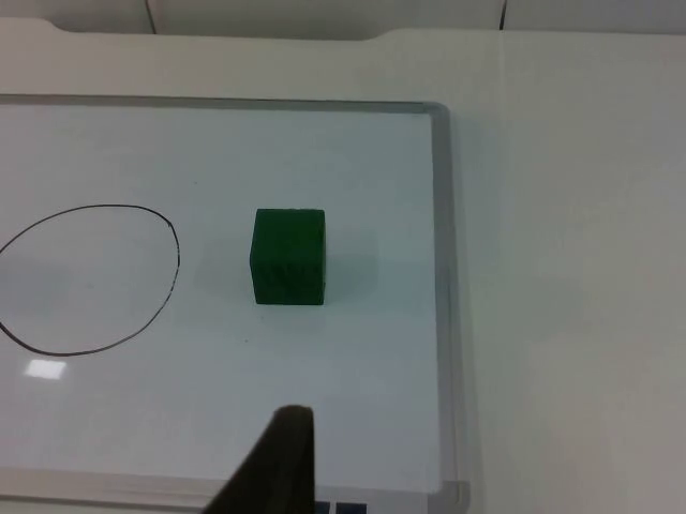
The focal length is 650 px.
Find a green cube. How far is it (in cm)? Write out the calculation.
Location: (287, 258)
Opposite edges: (287, 209), (287, 304)
Span in pixels = 304 - 209 = 95 px
True span: about 6.8 cm
Depth = focal length * true span / span in pixels = 650 * 6.8 / 95 = 46.5 cm
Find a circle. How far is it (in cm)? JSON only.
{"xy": [87, 278], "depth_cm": 49.7}
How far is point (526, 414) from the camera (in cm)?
41.4
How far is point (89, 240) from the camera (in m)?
0.522
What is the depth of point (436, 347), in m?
0.447
